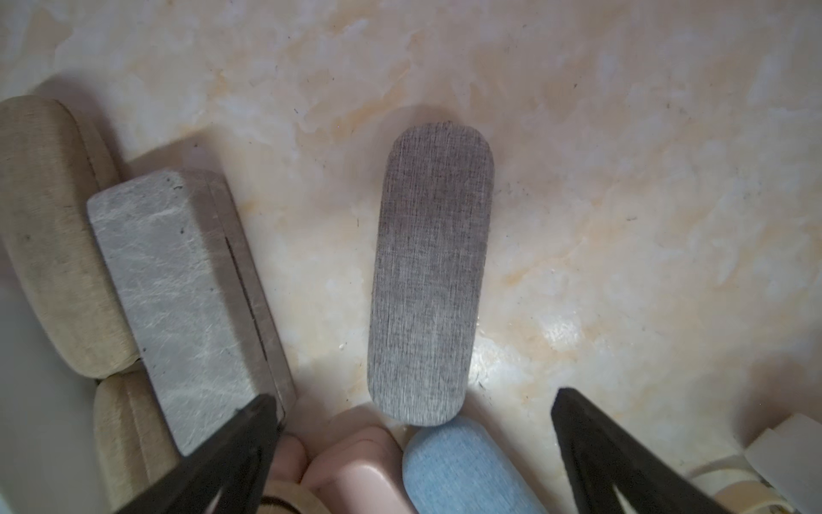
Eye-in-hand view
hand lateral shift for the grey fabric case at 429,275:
right by 0.008 meters
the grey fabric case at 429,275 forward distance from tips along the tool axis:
0.072 meters
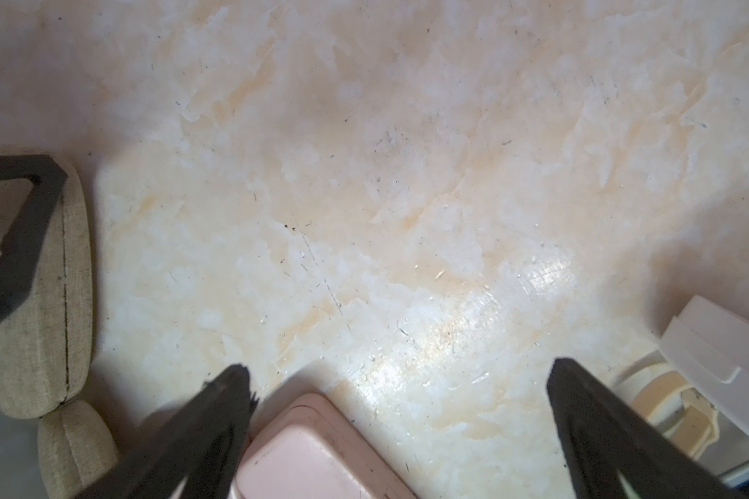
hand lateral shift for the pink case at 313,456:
left by 0.054 meters
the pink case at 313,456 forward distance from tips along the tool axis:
0.053 meters
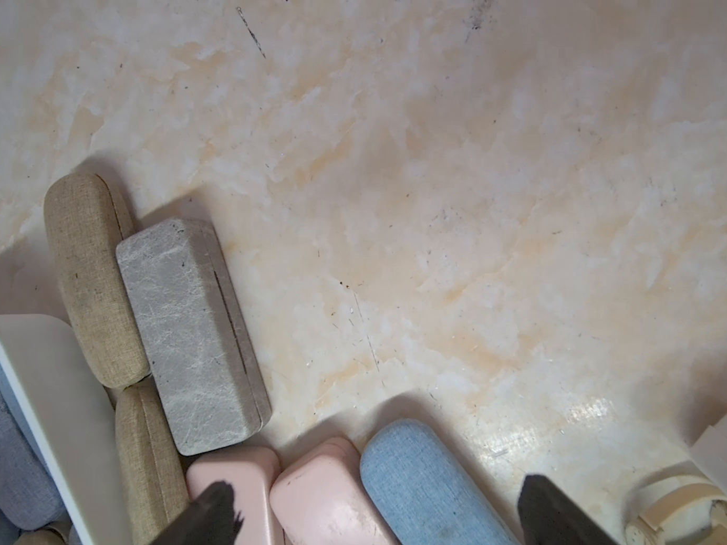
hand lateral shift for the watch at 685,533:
right by 0.203 meters
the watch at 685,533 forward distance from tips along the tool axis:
0.085 meters
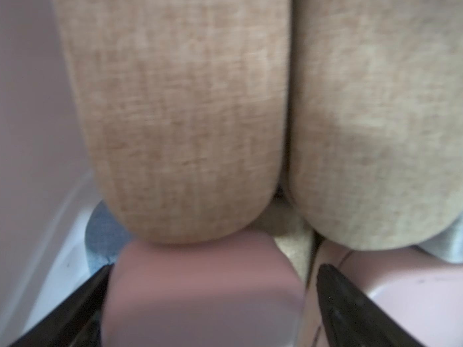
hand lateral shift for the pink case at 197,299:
left by 0.005 meters
